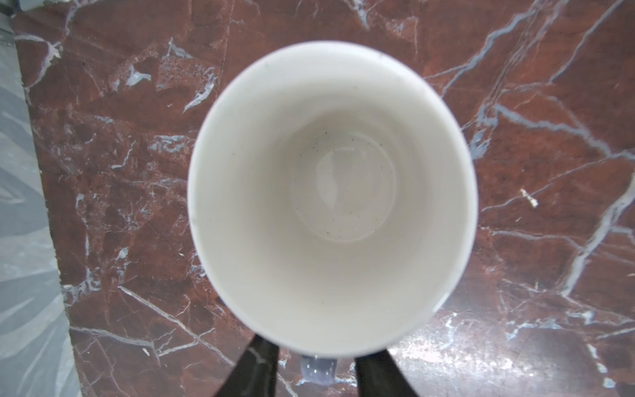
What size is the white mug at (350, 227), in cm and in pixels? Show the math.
Real size ≈ 8.4 cm
Endpoints: (246, 68), (416, 328)
Apparent size = √((416 − 246)² + (328 − 68)²) = 311 px
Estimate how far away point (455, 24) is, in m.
0.124
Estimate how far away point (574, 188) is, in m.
0.122
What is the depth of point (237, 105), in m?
0.071
